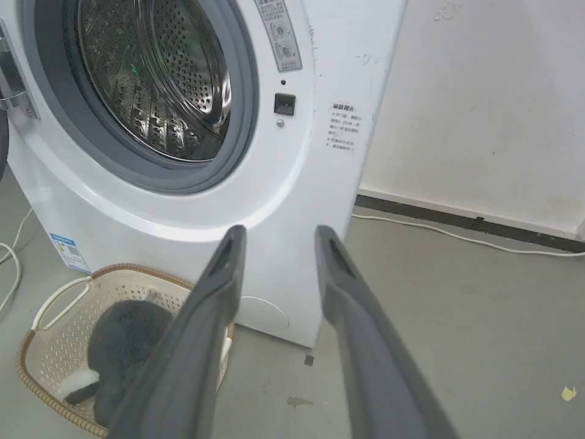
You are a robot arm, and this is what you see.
In terms of distance to the camera, which is greater: the spot at pixel column 443, row 189 or the plush seen at column 128, row 342? spot at pixel column 443, row 189
which one is more distant the spot at pixel column 380, row 166 or the spot at pixel column 30, row 348 spot at pixel column 380, row 166
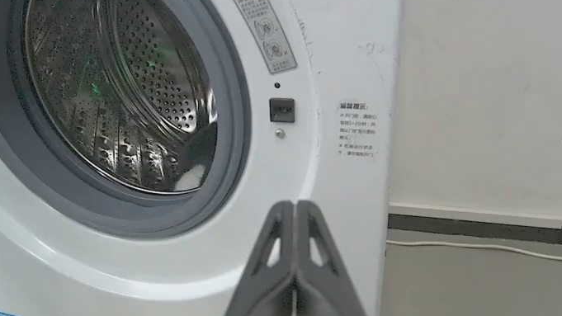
In terms of distance to the camera, which is greater: the spot at pixel column 548, row 191 or the spot at pixel column 42, row 234? spot at pixel column 548, row 191
which one is more distant the spot at pixel column 413, row 261 or the spot at pixel column 297, row 110 spot at pixel column 413, row 261
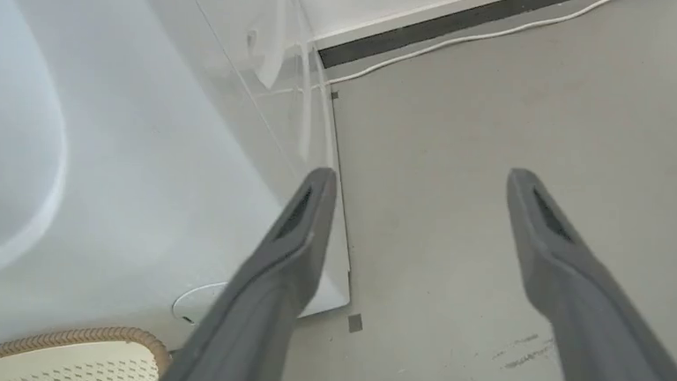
In terms of distance to the camera, which is greater: the spot at pixel column 212, row 176 or the washing machine seen at column 139, row 108? spot at pixel column 212, row 176
which one is more distant the spot at pixel column 496, row 377 or the spot at pixel column 449, row 58 spot at pixel column 449, row 58
